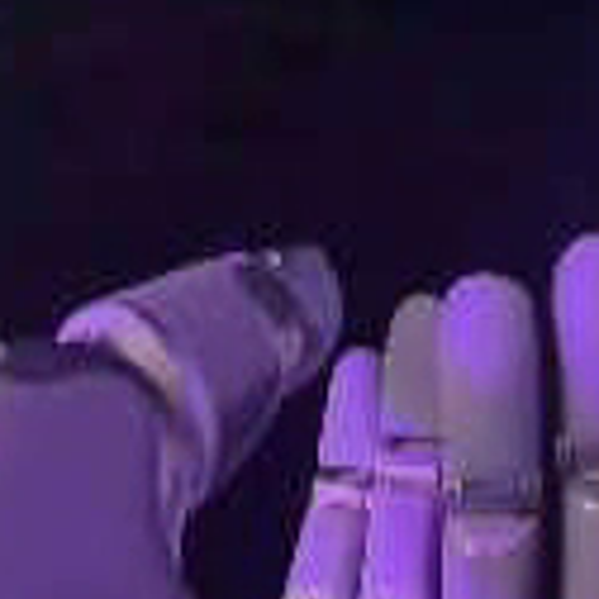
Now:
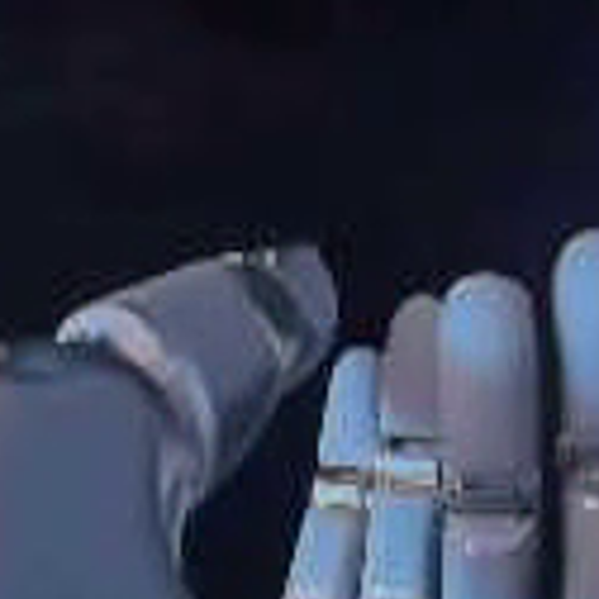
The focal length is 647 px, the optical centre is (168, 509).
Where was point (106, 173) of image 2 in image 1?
[112, 116]
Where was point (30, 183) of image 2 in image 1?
[35, 129]
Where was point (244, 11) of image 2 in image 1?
out of view
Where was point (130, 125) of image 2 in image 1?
[135, 68]
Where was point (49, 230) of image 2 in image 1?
[56, 175]
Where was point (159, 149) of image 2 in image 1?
[165, 90]
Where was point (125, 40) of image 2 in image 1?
out of view
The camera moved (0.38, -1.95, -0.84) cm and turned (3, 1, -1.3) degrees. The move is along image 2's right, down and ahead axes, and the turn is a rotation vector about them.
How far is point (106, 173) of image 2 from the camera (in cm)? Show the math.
Match in image 1: (112, 116)
Lens distortion: too large to triangulate
Depth by eye ≈ 104.0 cm
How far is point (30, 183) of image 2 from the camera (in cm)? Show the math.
Match in image 1: (35, 129)
Lens distortion: too large to triangulate
Depth by eye ≈ 109.7 cm
